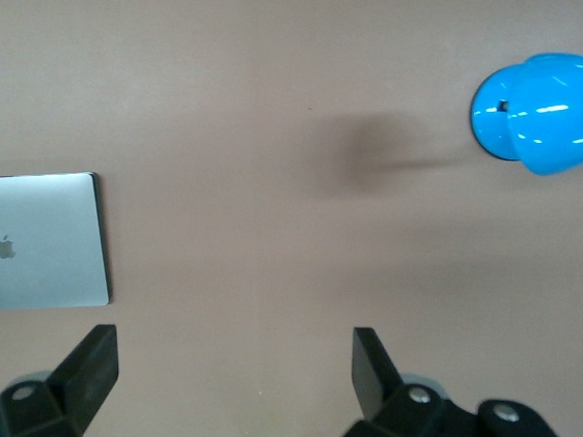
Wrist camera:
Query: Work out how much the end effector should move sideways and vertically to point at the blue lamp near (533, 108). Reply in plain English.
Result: Adjust 260 mm to the right and 111 mm up.
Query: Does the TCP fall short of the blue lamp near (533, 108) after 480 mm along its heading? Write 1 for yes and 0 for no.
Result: 0
